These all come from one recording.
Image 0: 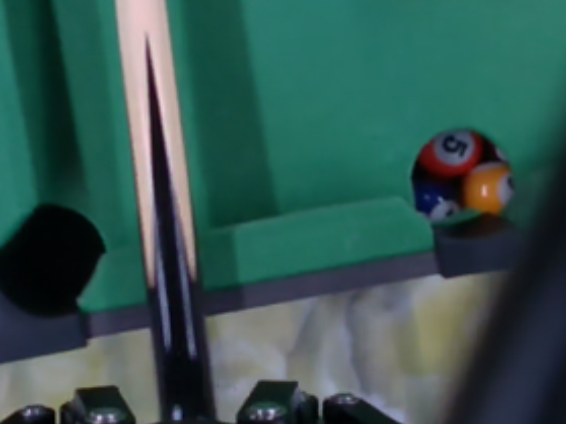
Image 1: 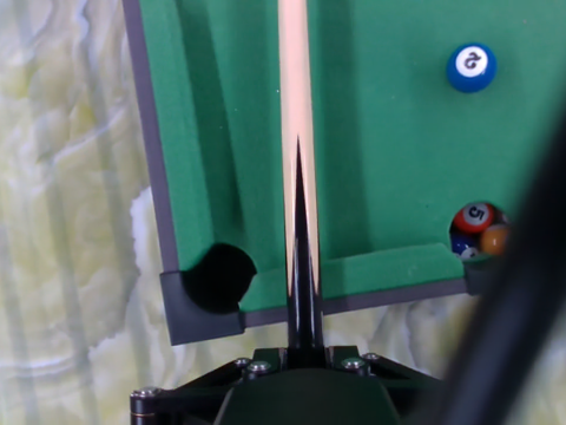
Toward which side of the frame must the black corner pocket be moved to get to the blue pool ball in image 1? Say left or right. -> right
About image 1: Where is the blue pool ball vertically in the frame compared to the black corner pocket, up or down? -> up
